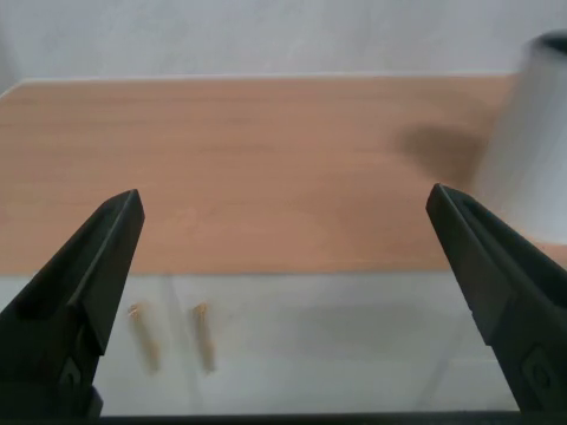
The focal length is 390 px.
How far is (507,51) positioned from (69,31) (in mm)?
1039

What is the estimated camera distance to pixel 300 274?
46.0cm

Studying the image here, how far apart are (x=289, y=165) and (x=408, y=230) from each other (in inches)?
8.44

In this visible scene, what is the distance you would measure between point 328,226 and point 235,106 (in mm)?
422

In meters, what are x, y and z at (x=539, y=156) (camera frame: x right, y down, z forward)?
(0.284, -0.063, 0.443)

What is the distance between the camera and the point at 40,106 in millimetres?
783

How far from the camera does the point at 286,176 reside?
59.1 cm

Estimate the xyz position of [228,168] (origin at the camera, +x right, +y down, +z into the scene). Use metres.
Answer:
(-0.088, -0.070, 0.605)

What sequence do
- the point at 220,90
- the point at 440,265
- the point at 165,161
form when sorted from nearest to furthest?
the point at 440,265 → the point at 165,161 → the point at 220,90

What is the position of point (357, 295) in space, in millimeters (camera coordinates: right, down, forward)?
(96, 110, 512)

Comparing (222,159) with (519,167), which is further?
(222,159)

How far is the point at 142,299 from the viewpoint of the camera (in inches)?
19.46

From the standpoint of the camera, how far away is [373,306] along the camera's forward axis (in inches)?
20.91

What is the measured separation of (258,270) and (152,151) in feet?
1.068

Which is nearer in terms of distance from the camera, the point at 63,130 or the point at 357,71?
the point at 63,130

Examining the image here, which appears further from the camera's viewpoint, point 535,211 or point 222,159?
point 222,159

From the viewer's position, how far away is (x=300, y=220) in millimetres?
507

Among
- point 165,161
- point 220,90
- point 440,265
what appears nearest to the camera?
point 440,265

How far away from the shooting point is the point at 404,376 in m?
0.677

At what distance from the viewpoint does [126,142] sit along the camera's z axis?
2.191ft

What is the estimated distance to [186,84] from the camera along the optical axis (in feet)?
2.969

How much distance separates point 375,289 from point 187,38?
71.3cm

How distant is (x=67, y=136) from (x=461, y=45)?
900 millimetres
